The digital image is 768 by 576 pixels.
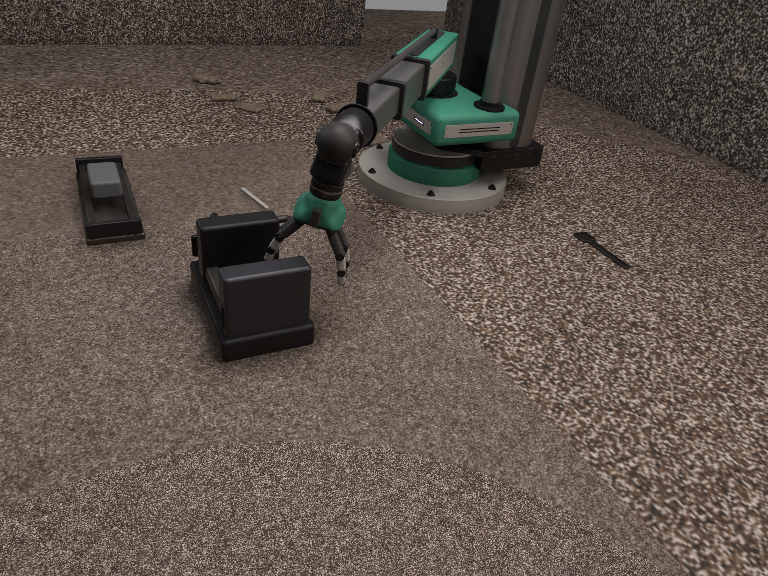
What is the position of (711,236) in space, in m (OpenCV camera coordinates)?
(1.000, -0.157, 1.851)

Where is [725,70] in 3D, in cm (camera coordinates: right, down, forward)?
(133.5, -85.1, 237.1)

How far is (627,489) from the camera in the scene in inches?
39.35

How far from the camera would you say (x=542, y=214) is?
6.088 ft

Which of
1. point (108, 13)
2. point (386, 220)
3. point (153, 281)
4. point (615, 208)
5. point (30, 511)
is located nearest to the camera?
point (30, 511)

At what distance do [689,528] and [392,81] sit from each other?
98.8 cm

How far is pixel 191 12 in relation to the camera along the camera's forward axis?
304.0cm

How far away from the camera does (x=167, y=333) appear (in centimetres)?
117.6

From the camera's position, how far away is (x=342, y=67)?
10.064 feet

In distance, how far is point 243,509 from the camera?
870 millimetres

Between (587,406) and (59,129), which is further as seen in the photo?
(59,129)

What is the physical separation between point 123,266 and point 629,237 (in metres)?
1.378

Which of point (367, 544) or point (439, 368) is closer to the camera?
point (367, 544)

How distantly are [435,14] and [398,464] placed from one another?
14.592 ft

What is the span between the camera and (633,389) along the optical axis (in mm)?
1213

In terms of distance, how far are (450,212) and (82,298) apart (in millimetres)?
1009

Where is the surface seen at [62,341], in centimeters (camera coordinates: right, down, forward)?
(-59.7, 9.9, 112.5)

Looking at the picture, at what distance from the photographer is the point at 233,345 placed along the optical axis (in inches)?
43.46

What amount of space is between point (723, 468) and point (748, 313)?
1.946 feet

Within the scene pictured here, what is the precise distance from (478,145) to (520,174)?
12.65 inches

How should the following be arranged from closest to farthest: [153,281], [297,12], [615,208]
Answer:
[153,281]
[615,208]
[297,12]

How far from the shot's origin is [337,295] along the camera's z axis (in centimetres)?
134.4

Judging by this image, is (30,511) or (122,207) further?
(122,207)
